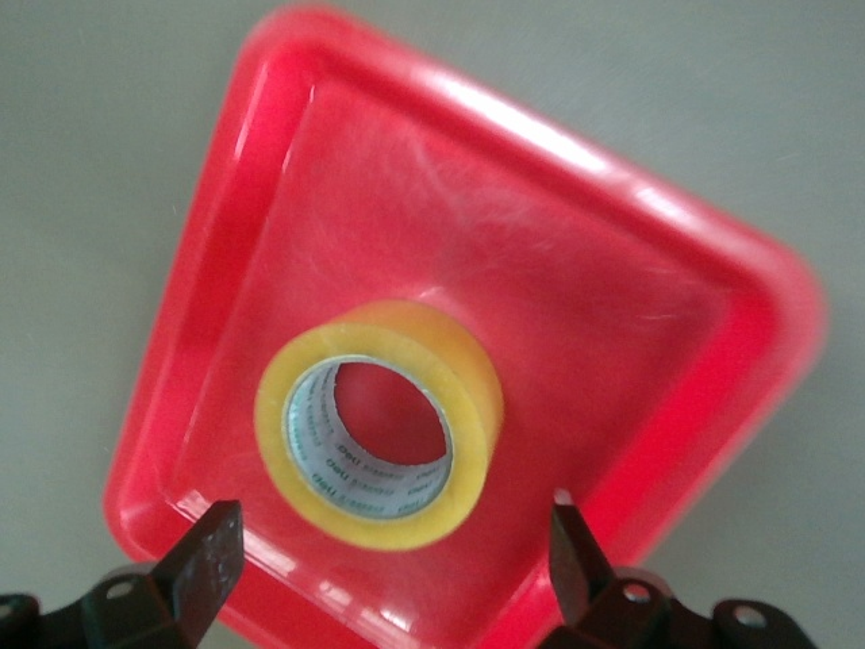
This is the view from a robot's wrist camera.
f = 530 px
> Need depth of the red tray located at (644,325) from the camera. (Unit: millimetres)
Maybe 237 mm.
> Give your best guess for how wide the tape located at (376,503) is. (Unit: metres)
The tape located at (376,503): about 0.120 m.
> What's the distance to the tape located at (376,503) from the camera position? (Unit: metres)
0.258 m, roughly.
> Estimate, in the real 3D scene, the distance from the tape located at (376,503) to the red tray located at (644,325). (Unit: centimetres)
Looks like 15.4 cm.
